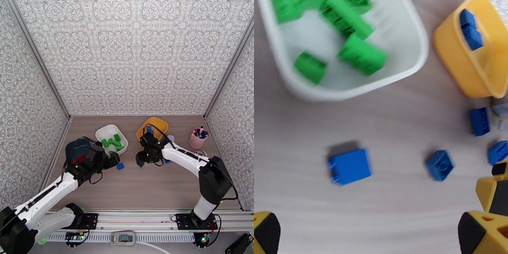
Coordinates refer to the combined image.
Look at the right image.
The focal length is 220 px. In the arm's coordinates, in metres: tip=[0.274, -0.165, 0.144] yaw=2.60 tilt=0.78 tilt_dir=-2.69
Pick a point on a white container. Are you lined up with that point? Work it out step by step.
White container: at (419, 53)
Where the gripper would land, going straight down: (300, 191)
Gap right in the image ≈ 0.106 m
Gap up in the image ≈ 0.149 m
Image right, in the arm's axes = (cos(yaw), sin(yaw)) = (cos(2.60), sin(2.60)) = (-0.857, 0.516)
Image up, in the arm's axes = (-sin(yaw), cos(yaw)) = (-0.516, -0.857)
Move = gap right · image right + gap up · image up = 0.106 · (-0.857, 0.516) + 0.149 · (-0.516, -0.857) = (-0.168, -0.073) m
Goal = tip + move = (0.274, -0.165) + (-0.168, -0.073) = (0.106, -0.238) m
Distance to move = √((-0.168)² + (-0.073)²) = 0.183 m
Lined up (within 0.02 m)? 0.183 ≥ 0.02, so no
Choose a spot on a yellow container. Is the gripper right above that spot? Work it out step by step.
Yellow container: at (477, 76)
Where the gripper would land, going straight down: (300, 191)
Gap right in the image ≈ 0.229 m
Gap up in the image ≈ 0.152 m
Image right, in the arm's axes = (cos(yaw), sin(yaw)) = (cos(2.60), sin(2.60)) = (-0.857, 0.516)
Image up, in the arm's axes = (-sin(yaw), cos(yaw)) = (-0.516, -0.857)
Move = gap right · image right + gap up · image up = 0.229 · (-0.857, 0.516) + 0.152 · (-0.516, -0.857) = (-0.275, -0.012) m
Goal = tip + move = (0.274, -0.165) + (-0.275, -0.012) = (-0.001, -0.177) m
Distance to move = √((-0.275)² + (-0.012)²) = 0.275 m
Lined up (within 0.02 m)? 0.275 ≥ 0.02, so no
